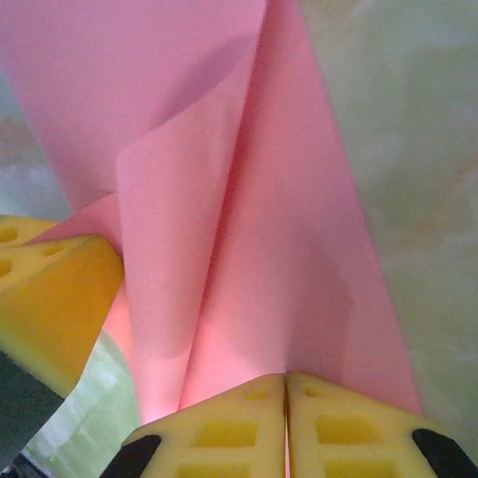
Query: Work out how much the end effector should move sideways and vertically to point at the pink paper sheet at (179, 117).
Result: 0.8 inches left, 2.5 inches up
